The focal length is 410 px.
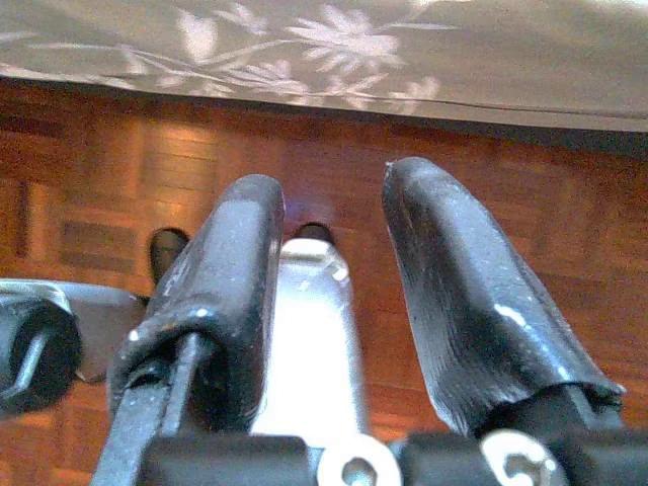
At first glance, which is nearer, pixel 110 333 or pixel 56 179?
pixel 110 333

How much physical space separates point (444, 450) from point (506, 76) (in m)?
0.355

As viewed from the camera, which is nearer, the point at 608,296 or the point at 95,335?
the point at 95,335

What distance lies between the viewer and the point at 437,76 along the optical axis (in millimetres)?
347

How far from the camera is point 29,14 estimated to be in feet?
1.053

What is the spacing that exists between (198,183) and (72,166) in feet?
0.686

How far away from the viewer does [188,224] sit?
67.2 cm

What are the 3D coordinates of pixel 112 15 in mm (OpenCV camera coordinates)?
(-163, -175, 314)

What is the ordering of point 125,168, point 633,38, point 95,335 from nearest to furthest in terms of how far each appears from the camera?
point 633,38 < point 95,335 < point 125,168

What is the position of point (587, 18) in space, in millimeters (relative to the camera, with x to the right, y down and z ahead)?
(176, -146, 265)

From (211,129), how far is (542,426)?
66.2 centimetres

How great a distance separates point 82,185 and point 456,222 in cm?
73.2

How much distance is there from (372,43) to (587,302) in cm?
63.8

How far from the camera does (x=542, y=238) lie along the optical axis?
2.261 ft

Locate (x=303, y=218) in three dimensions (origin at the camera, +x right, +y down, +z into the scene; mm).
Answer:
(-32, -35, 672)

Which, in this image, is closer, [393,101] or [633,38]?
[633,38]

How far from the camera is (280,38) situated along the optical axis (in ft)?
1.043

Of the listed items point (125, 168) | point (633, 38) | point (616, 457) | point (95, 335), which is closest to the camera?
point (616, 457)

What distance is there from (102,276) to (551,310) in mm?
740

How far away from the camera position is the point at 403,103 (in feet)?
1.340

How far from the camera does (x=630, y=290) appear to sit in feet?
2.310

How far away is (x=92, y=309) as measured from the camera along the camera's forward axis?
39.0 cm

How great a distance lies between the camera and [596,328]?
0.711 metres
